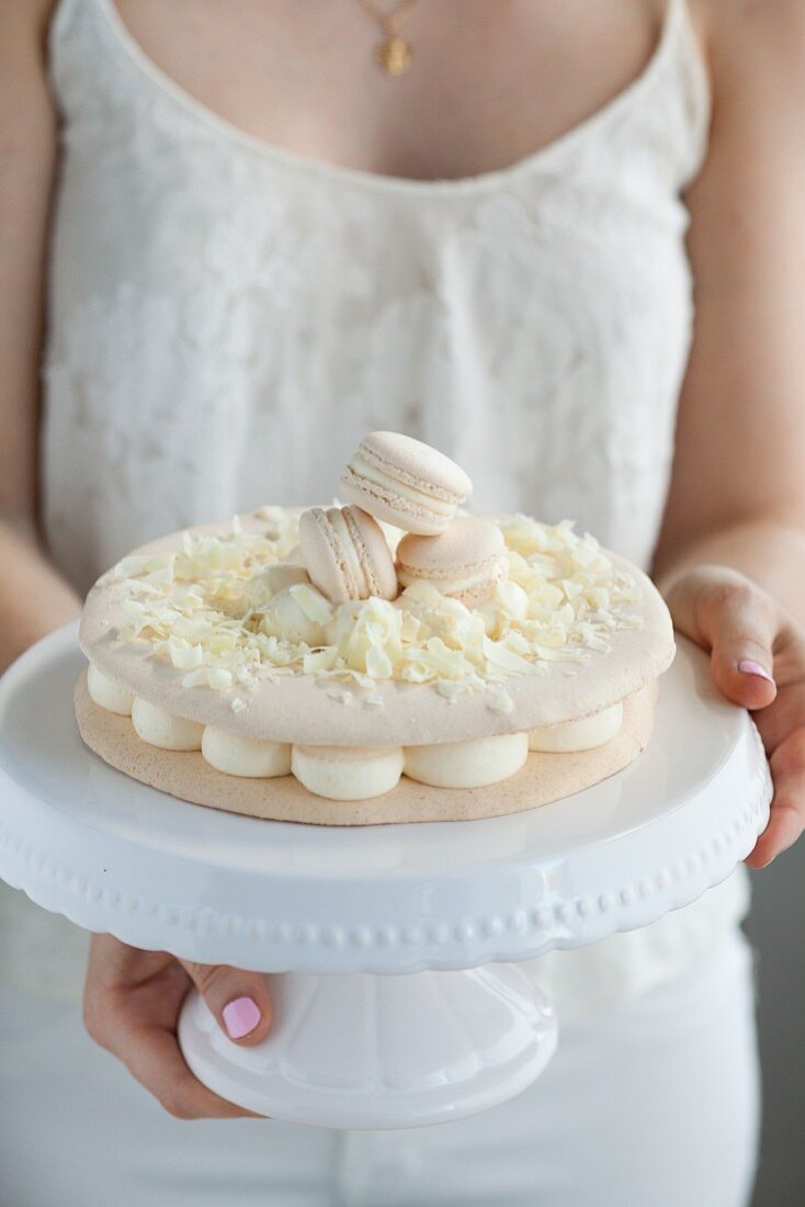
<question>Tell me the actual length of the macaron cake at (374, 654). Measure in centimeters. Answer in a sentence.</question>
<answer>A ruler laid along the macaron cake at (374, 654) would read about 21.1 centimetres.</answer>
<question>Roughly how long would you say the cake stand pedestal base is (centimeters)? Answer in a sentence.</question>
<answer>The maximum extent of the cake stand pedestal base is roughly 14.2 centimetres.</answer>
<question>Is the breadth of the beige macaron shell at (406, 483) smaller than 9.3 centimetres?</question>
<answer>Yep</answer>
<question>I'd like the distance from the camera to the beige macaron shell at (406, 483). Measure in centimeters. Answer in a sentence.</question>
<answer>The beige macaron shell at (406, 483) appears at a camera distance of 67.4 centimetres.</answer>
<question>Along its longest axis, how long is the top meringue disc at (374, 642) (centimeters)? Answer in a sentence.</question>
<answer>At full length, the top meringue disc at (374, 642) measures close to 21.5 centimetres.</answer>
